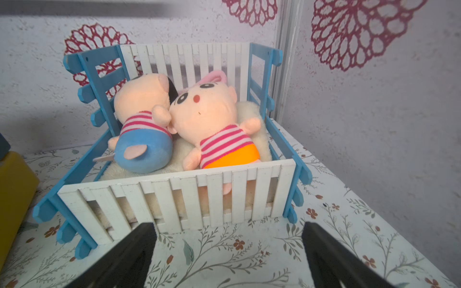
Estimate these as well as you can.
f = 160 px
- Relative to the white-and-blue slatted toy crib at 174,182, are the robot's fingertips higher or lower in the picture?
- The robot's fingertips are lower in the picture.
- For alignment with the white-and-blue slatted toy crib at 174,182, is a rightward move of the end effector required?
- No
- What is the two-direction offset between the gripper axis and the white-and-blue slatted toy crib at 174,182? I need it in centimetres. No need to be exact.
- It's 6 centimetres to the left and 4 centimetres down in the gripper's frame.
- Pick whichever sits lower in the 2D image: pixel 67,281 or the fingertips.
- In the 2D image, pixel 67,281 appears lower than the fingertips.
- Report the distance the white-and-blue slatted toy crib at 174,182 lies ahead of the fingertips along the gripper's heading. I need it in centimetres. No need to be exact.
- The white-and-blue slatted toy crib at 174,182: 9 centimetres.
